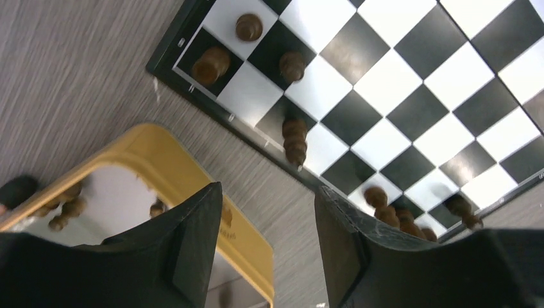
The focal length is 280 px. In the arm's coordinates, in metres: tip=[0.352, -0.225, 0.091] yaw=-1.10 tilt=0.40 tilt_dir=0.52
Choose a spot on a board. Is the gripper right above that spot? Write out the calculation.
Board: at (416, 97)
Where the gripper would land: (269, 144)
Gap right in the picture: about 0.097 m
Gap up in the picture: about 0.035 m
Picture right, in the arm's axes = (cos(yaw), sin(yaw)) = (cos(-1.10), sin(-1.10)) = (0.454, -0.891)
Picture up, in the arm's axes = (-sin(yaw), cos(yaw)) = (0.891, 0.454)
Move = gap right * picture right + gap up * picture up = 0.097 * (0.454, -0.891) + 0.035 * (0.891, 0.454) = (0.075, -0.071) m
New position = tip + move = (0.352, -0.225) + (0.075, -0.071) = (0.427, -0.296) m
Length of the move = sqrt(0.075^2 + (-0.071)^2) = 0.103 m
Lined up (within 0.02 m)? 0.103 >= 0.02, so no
